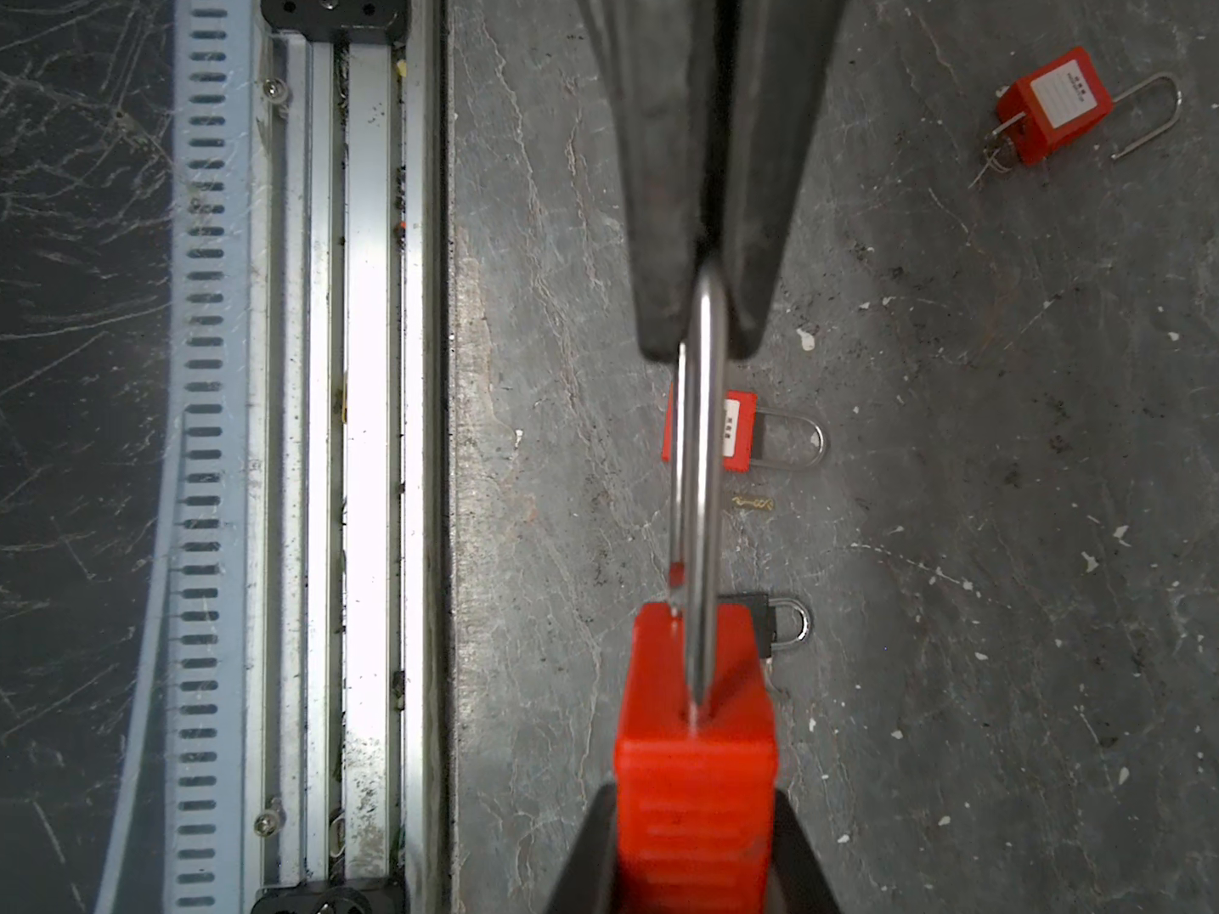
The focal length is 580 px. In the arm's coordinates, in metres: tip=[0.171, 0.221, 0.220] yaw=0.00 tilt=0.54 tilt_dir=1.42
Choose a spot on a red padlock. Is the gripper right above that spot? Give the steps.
Red padlock: at (696, 773)
Going straight down, the gripper lands at: (649, 616)
Gap right in the picture: about -0.001 m
Gap up in the picture: about 0.017 m (measured parallel to the ground, though from here the point appears below the landing spot)
Picture right, in the arm's axes = (cos(yaw), sin(yaw)) = (cos(0.00), sin(0.00)) = (1.000, 0.000)
Picture up, in the arm's axes = (-sin(yaw), cos(yaw)) = (0.000, 1.000)
Move = gap right * picture right + gap up * picture up = -0.001 * (1.000, 0.000) + 0.017 * (0.000, 1.000) = (-0.001, 0.017) m
Target = tip + move = (0.171, 0.221) + (-0.001, 0.017) = (0.170, 0.238) m
Distance to move = sqrt((-0.001)^2 + 0.017^2) = 0.017 m
Lined up (within 0.02 m)? 0.017 < 0.02, so yes
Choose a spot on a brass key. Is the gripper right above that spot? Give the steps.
Brass key: at (753, 503)
Going straight down, the gripper lands at: (649, 616)
Gap right in the picture: about 0.056 m
Gap up in the picture: about 0.056 m
Picture right, in the arm's axes = (cos(yaw), sin(yaw)) = (cos(0.00), sin(0.00)) = (1.000, 0.000)
Picture up, in the arm's axes = (-sin(yaw), cos(yaw)) = (0.000, 1.000)
Move = gap right * picture right + gap up * picture up = 0.056 * (1.000, 0.000) + 0.056 * (0.000, 1.000) = (0.056, 0.056) m
Target = tip + move = (0.171, 0.221) + (0.056, 0.056) = (0.227, 0.277) m
Distance to move = sqrt(0.056^2 + 0.056^2) = 0.079 m
Lined up (within 0.02 m)? 0.079 >= 0.02, so no
